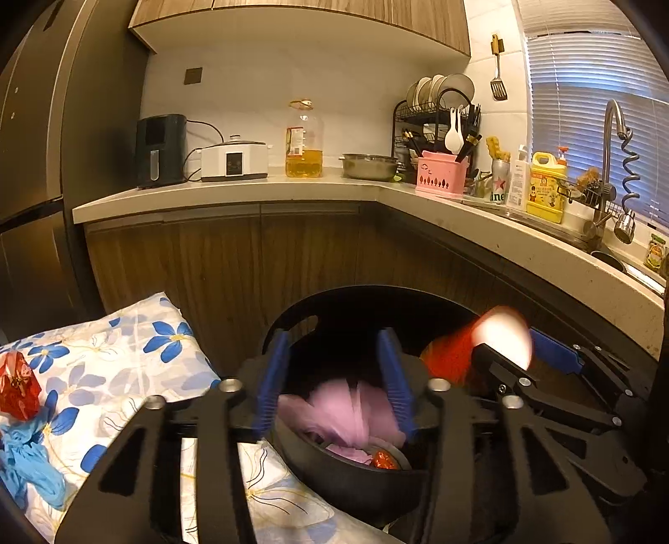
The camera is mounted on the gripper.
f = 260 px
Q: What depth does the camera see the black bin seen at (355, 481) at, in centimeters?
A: 11.3 centimeters
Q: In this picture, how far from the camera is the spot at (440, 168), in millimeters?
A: 687 millimeters
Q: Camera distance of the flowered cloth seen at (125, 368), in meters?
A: 0.227 meters
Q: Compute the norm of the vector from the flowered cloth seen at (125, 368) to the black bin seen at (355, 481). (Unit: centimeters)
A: 29.3 centimeters
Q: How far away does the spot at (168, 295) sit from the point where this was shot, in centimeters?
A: 69.8 centimeters
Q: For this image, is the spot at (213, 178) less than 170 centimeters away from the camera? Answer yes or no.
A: yes
